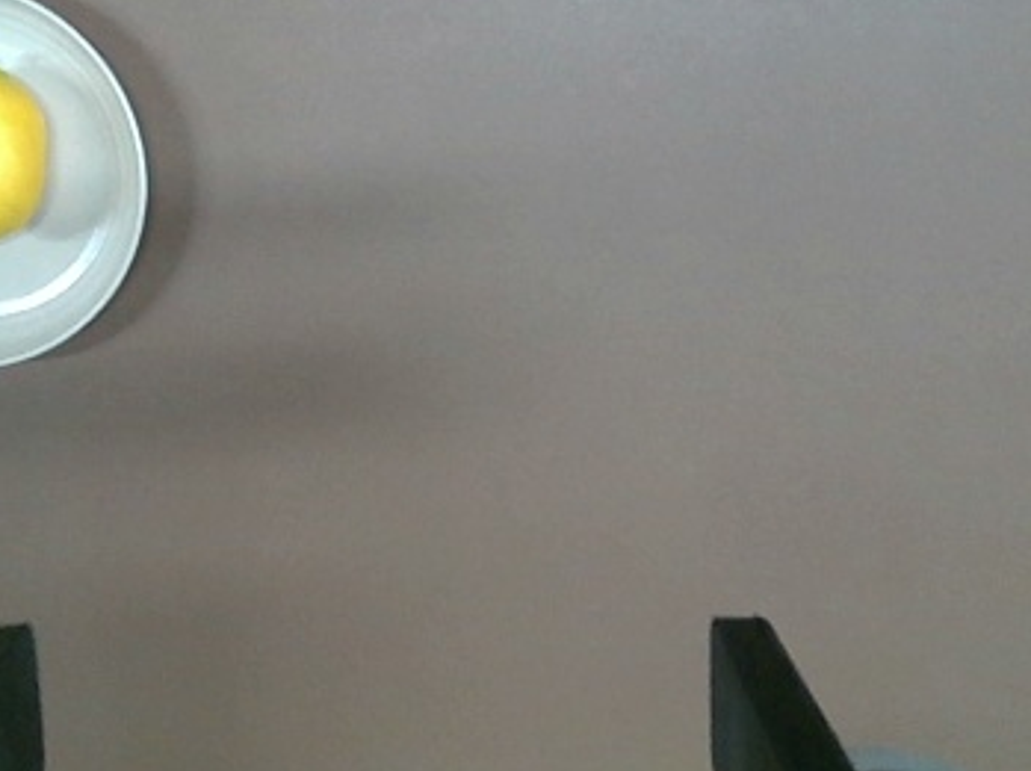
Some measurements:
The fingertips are 0.432m off the table.
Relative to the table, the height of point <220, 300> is 0.000m.
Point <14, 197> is 0.054m above the table.
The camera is 0.583m above the table.
